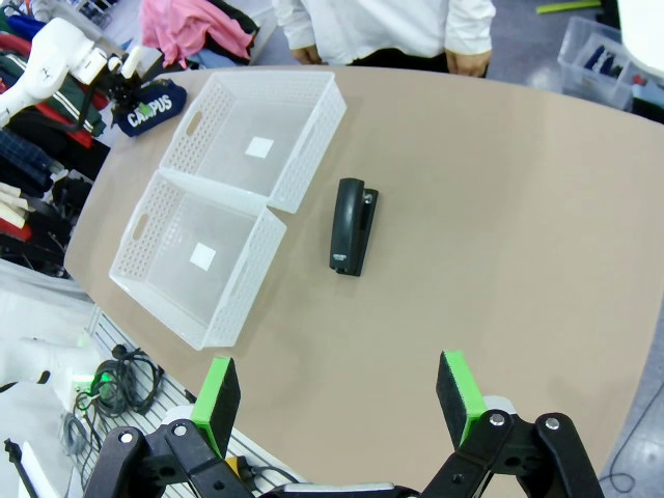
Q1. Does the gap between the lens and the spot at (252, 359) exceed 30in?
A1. no

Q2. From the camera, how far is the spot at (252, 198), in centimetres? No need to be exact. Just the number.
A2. 49

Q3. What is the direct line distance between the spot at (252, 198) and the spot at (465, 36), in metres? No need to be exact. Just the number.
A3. 0.45

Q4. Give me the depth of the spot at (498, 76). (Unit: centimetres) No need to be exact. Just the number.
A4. 146

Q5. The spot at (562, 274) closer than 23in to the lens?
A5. yes

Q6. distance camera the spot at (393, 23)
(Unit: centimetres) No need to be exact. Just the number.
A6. 57

